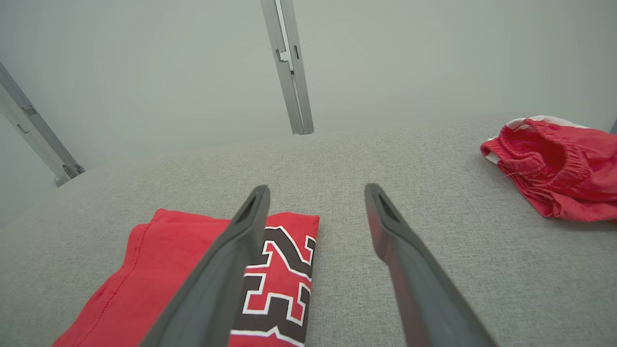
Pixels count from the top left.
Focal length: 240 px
The spot at x=287, y=274 has a depth from the camera of 19.2 centimetres.
The scene depth at the spot at x=312, y=185 is 32.1 centimetres.
The depth of the spot at x=170, y=208 is 33.7 centimetres.
The photo places the spot at x=563, y=294 at a depth of 17.1 centimetres.
The real-world distance between the spot at x=190, y=75 and the spot at x=303, y=233 is approximately 71.4 centimetres.
Out of the spot at x=303, y=233 and the spot at x=286, y=18, closest to the camera is the spot at x=303, y=233.
